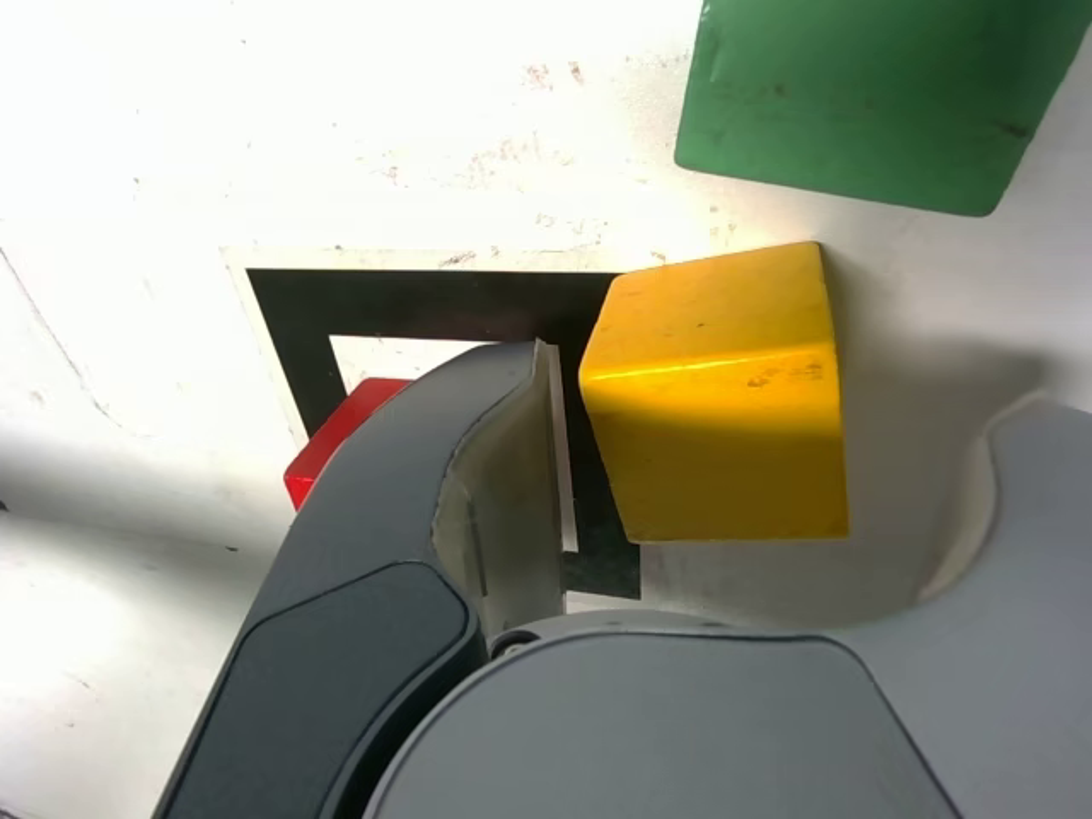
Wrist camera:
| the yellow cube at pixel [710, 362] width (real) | 0.039 m |
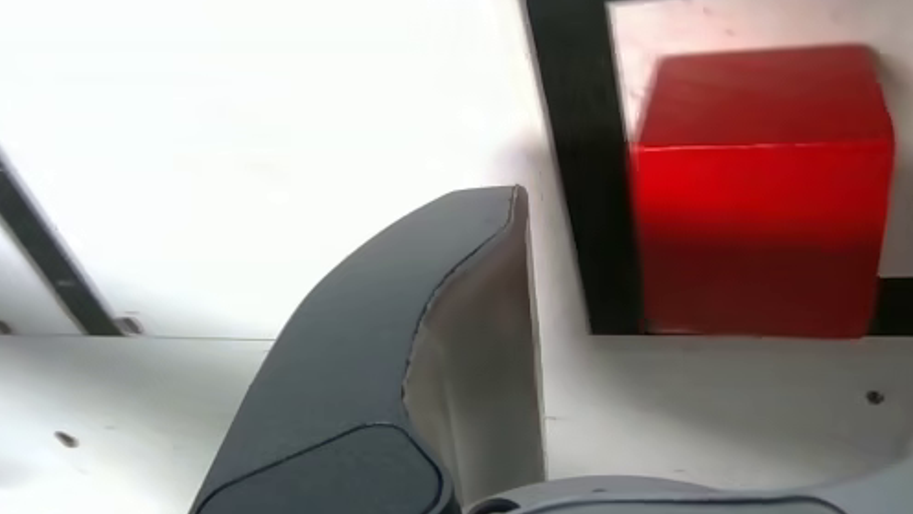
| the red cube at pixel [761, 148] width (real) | 0.039 m |
